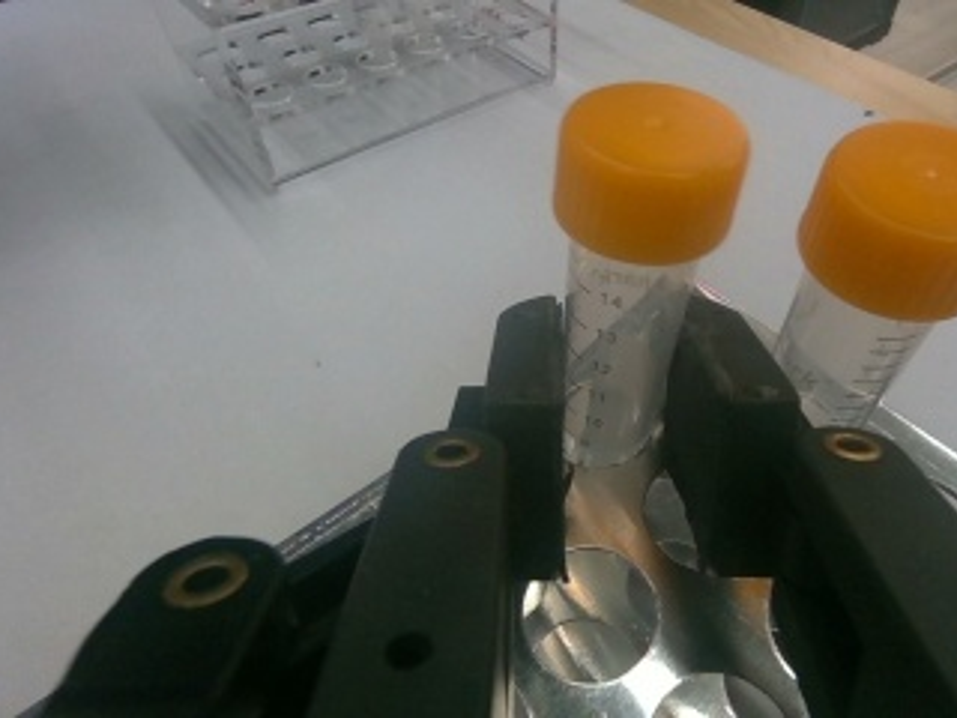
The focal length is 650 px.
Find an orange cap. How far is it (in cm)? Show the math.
Position in the image: (922, 204)
Edges: (876, 311), (953, 132)
Size in the image = sqrt((953 - 876)^2 + (311 - 132)^2) = 195 px
Real size: about 2.1 cm
Depth = focal length * real size / size in the image = 650 * 2.1 / 195 = 7.0 cm
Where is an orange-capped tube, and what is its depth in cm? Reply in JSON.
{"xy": [653, 142], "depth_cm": 5.8}
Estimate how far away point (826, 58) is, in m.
0.404
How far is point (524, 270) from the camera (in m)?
0.243
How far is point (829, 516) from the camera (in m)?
0.065
